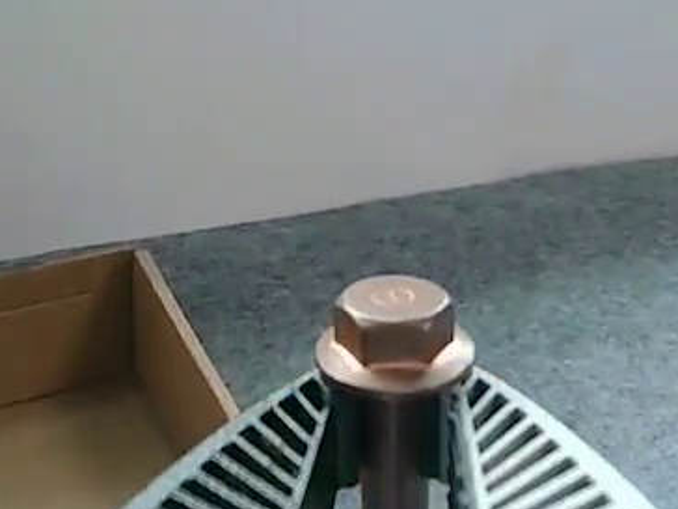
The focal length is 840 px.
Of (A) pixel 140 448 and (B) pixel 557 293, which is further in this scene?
(B) pixel 557 293

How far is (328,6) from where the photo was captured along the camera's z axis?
45.5 centimetres

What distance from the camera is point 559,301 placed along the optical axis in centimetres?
47.1

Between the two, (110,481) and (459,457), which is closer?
(459,457)

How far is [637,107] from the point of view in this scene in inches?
24.05

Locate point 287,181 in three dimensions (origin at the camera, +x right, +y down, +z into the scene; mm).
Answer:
(-31, -44, 512)

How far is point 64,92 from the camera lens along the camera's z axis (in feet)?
1.36

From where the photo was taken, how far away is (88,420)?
0.35 meters

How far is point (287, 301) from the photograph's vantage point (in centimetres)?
42.9

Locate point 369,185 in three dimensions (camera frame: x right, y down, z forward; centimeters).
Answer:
(2.0, -4.4, 54.1)

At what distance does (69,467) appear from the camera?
33.0 centimetres

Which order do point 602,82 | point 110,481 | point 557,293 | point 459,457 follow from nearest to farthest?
point 459,457 < point 110,481 < point 557,293 < point 602,82

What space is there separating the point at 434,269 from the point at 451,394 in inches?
14.70

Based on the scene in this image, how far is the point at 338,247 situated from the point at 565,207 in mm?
177

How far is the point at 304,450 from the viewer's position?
10.5 cm

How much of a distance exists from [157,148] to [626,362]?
0.27 m

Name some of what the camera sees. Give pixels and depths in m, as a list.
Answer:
- copper bolt (395, 329): 0.099 m

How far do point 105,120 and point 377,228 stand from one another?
0.535 feet
